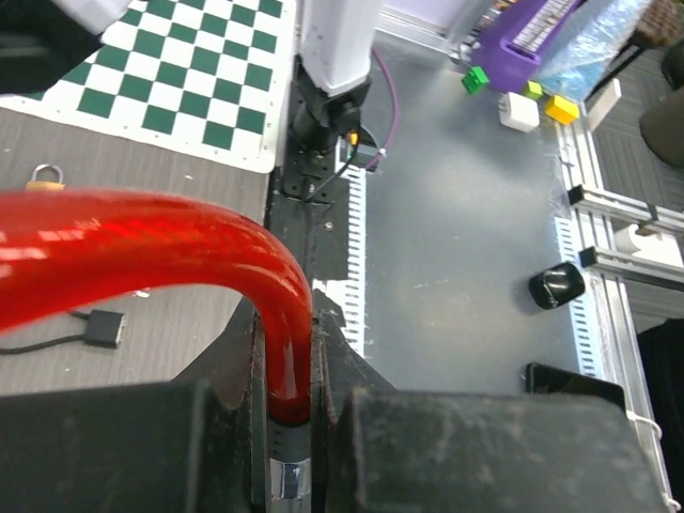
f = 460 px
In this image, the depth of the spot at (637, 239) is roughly 810 mm.
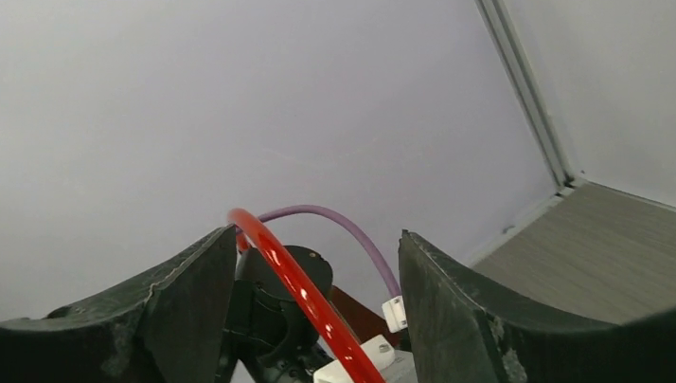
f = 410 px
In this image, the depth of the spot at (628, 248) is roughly 644 mm.
